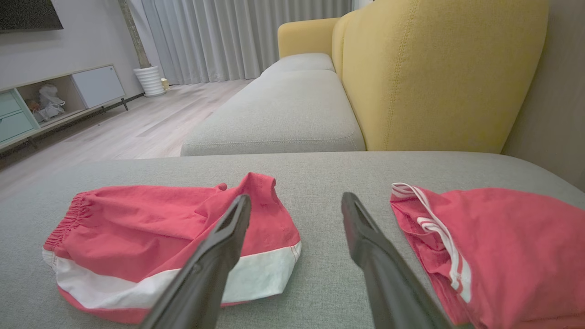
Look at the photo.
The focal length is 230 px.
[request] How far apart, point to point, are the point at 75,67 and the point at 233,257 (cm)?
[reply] 340.0 cm
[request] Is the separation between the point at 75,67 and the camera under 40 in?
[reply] no
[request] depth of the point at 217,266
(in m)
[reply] 0.073 m
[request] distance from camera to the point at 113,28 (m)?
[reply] 2.708 m
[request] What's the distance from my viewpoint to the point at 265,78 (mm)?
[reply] 1342 mm
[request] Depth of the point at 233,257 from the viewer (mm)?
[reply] 85 mm
